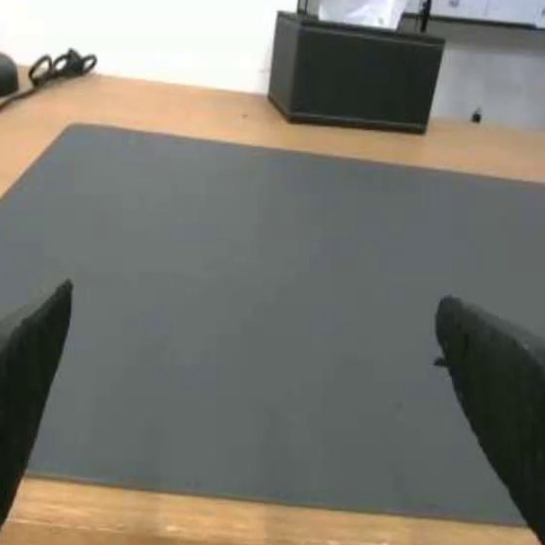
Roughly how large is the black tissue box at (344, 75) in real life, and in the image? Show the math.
Actual size ≈ 22.0 cm
Opposite edges: (272, 63), (434, 91)
Size in the image = √((434 − 272)² + (91 − 63)²) = 164 px
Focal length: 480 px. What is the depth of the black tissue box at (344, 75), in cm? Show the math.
Distance from the camera = focal length × actual size / size in the image = 480 × 22.0 / 164 = 64.4 cm
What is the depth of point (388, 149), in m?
0.577
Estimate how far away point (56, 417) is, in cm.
20.7
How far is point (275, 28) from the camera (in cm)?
68.0
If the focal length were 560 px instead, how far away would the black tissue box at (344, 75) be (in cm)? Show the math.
Distance from the camera = focal length × actual size / size in the image = 560 × 22.0 / 164 = 75.1 cm
